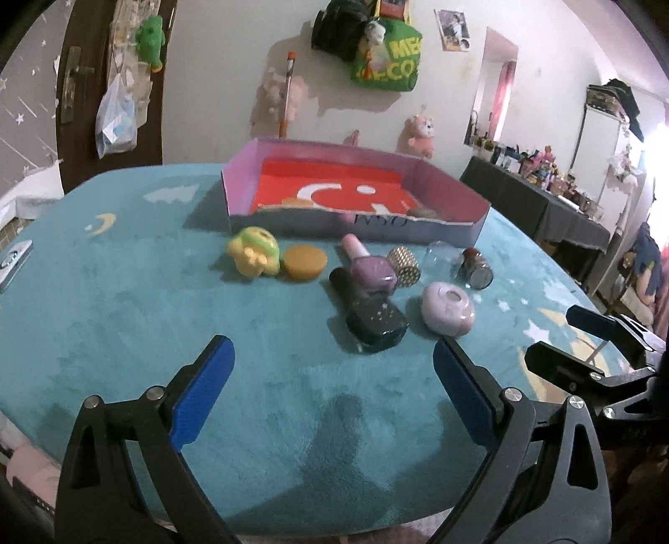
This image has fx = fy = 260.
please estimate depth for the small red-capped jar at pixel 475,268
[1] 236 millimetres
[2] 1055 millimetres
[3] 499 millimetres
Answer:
1
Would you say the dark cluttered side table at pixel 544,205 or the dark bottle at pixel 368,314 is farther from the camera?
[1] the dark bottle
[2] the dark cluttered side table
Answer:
2
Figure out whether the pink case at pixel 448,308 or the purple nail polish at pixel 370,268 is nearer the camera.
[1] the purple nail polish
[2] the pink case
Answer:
2
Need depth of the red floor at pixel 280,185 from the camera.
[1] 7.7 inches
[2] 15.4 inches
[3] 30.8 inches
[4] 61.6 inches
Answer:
2
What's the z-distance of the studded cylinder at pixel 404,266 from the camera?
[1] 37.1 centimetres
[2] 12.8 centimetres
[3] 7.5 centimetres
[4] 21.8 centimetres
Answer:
4
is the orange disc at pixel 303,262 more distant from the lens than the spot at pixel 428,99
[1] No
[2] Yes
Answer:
1
